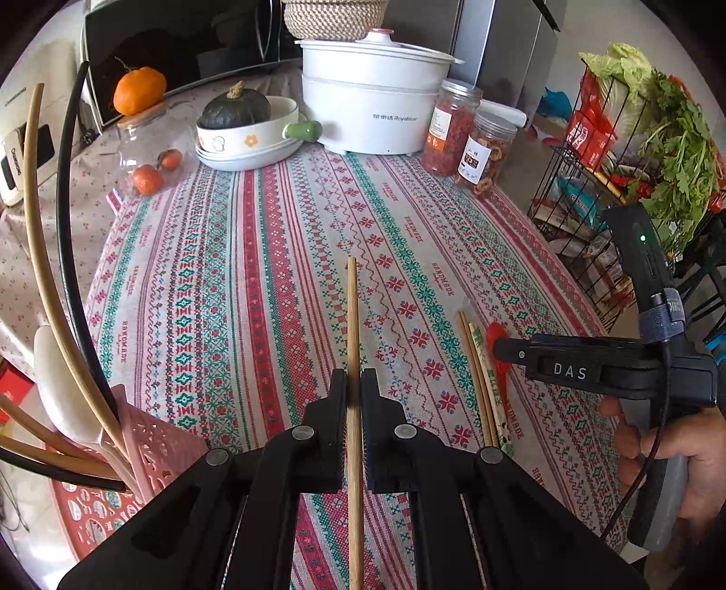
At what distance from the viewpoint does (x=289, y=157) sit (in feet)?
1.212

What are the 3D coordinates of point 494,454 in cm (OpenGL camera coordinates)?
(3.8, -4.0, -6.1)

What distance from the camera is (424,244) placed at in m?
0.287

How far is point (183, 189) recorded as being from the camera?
1.031ft

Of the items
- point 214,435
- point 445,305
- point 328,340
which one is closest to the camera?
point 214,435

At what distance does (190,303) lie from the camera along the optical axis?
22.1 centimetres

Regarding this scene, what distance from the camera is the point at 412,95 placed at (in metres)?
0.287

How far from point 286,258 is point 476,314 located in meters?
0.187

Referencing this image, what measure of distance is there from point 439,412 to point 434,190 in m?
0.290

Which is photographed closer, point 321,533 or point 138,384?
point 321,533

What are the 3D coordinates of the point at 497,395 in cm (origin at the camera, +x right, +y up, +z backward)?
(11.2, -7.0, -19.0)

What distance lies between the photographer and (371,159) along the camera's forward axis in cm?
37.8

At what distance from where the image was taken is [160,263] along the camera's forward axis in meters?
0.242

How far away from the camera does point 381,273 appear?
0.852 ft

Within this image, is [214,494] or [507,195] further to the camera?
[507,195]

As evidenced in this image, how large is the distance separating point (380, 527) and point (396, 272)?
21.6cm
